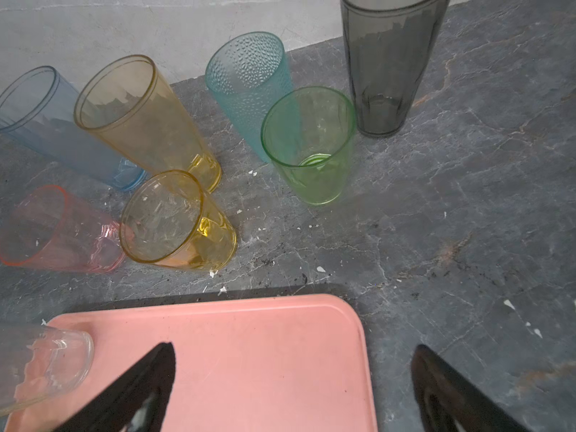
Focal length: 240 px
Q: Is the spot at pixel (110, 221) more distant from the camera than 66 centimetres?
A: No.
Q: Is the spot at pixel (451, 372) more distant from the camera than 10 centimetres?
A: No.
Q: Is the spot at pixel (438, 147) more distant from the camera than 16 centimetres?
A: Yes.
Q: Is the spot at pixel (471, 237) more distant from the camera than 13 centimetres?
A: Yes.
Q: Is the spot at pixel (391, 254) more distant from the camera than 50 centimetres?
A: No.
Q: Is the spot at pixel (278, 48) more distant from the camera than 15 centimetres?
A: Yes.
Q: How much distance separates the camera from the spot at pixel (520, 31)?
A: Roughly 29.8 centimetres.
